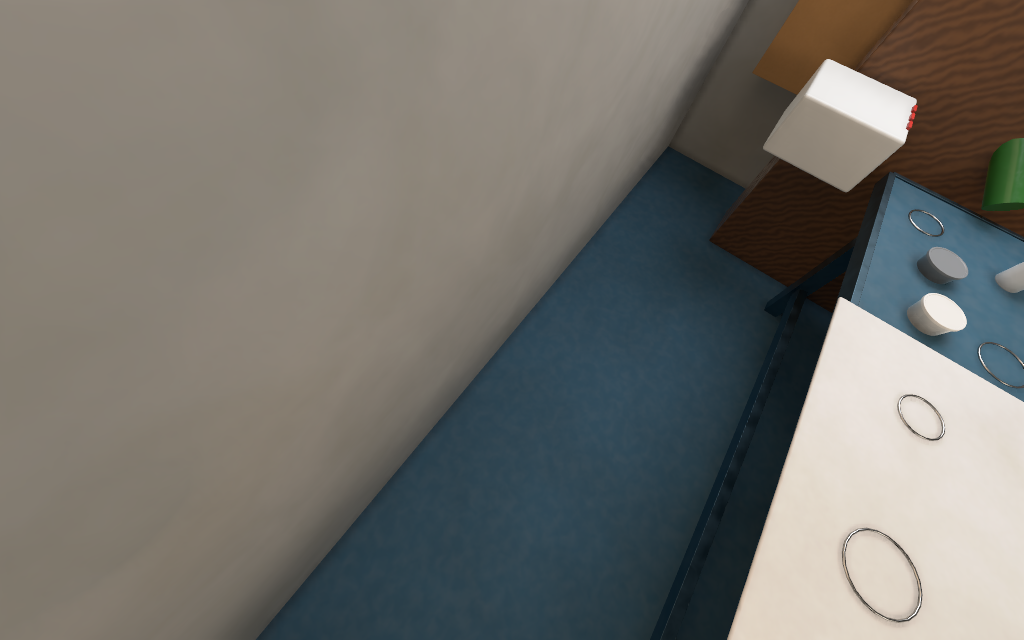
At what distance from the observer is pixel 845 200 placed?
1.761 metres

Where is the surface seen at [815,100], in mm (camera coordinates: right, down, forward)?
(1007, -728, 1302)

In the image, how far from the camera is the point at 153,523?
19.74 inches

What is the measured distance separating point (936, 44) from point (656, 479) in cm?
180.5

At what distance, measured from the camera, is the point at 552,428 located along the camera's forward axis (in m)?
1.686

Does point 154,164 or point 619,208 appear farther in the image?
point 619,208

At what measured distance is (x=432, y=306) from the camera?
0.853 metres

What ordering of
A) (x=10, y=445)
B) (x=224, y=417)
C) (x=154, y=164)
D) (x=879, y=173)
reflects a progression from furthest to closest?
(x=879, y=173) → (x=224, y=417) → (x=10, y=445) → (x=154, y=164)

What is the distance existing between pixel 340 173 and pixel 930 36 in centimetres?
195.6

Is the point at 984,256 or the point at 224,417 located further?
the point at 984,256

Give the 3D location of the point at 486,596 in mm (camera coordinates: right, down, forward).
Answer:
(-90, 973, 1381)

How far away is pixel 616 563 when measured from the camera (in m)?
1.478

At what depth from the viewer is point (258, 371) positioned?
0.498 meters

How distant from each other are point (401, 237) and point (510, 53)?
301 mm

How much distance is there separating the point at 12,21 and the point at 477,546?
1.599m

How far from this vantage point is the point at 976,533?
0.896 meters

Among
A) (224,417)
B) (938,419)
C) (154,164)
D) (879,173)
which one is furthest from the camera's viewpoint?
(879,173)

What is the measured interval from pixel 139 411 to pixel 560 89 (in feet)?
2.594

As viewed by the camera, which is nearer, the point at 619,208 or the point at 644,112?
the point at 644,112

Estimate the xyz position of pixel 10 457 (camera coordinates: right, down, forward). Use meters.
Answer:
(-0.396, 0.109, 0.310)

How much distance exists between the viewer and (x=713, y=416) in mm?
1804

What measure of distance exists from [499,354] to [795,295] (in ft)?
4.815

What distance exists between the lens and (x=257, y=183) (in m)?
0.348
